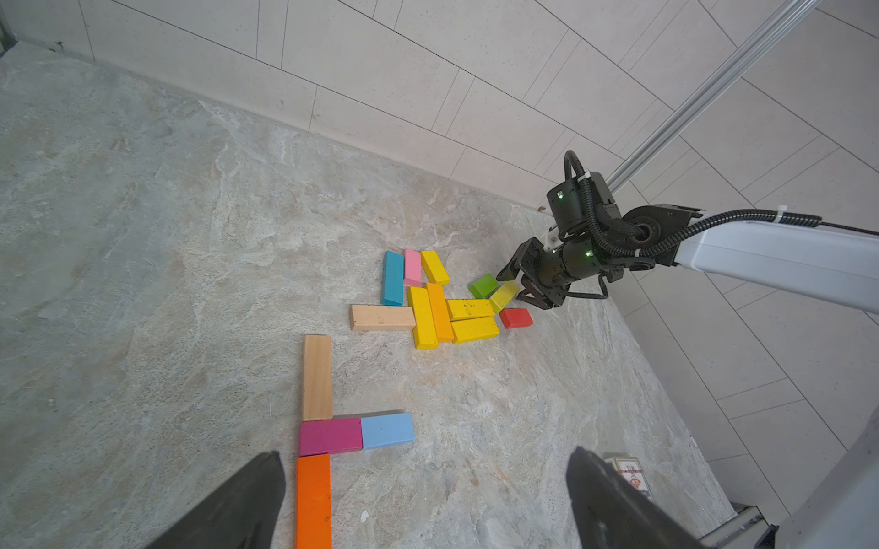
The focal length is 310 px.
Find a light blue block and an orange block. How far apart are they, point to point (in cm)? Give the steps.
Light blue block: pixel (387, 430), depth: about 32.2 cm
Orange block: pixel (314, 499), depth: about 26.6 cm
Offset in the image plane: about 6.4 cm
Depth offset = 32.2 - 26.6 = 5.6 cm
Distance = sqrt(offset in the image plane^2 + depth offset^2) = sqrt(6.4^2 + 5.6^2) = 8.5 cm
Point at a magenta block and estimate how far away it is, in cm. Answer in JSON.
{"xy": [331, 436], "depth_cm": 29.7}
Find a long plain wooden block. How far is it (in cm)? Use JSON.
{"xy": [318, 378], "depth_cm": 32.0}
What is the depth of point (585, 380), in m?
0.531
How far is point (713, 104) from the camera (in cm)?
68.7
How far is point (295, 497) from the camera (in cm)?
26.7
